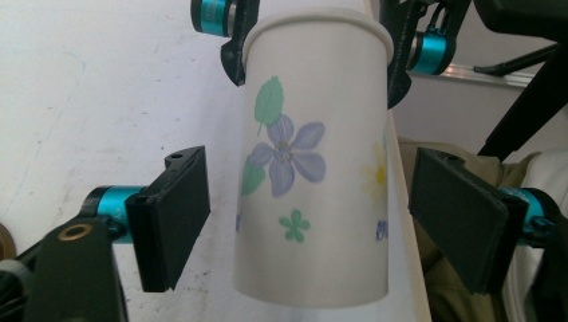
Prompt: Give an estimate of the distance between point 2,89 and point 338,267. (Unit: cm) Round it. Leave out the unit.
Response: 36

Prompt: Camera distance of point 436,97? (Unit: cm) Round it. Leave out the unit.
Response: 104

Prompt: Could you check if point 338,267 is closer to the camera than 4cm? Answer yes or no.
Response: no

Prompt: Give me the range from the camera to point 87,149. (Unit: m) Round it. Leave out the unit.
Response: 0.25

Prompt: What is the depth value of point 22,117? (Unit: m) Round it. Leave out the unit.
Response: 0.26

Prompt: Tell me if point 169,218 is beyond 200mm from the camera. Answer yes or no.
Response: no

